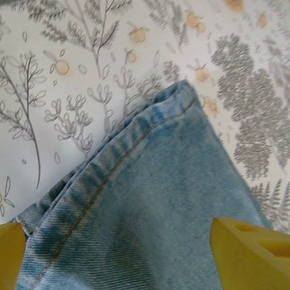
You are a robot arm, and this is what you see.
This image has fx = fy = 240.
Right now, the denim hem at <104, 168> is 1.8 inches from the gripper tips.
